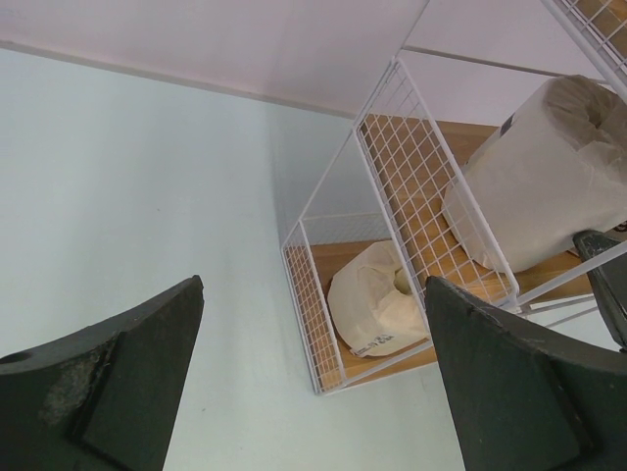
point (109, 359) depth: 8 centimetres
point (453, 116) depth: 79 centimetres
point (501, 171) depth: 26 centimetres
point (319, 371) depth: 45 centimetres
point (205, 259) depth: 48 centimetres
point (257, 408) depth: 42 centimetres
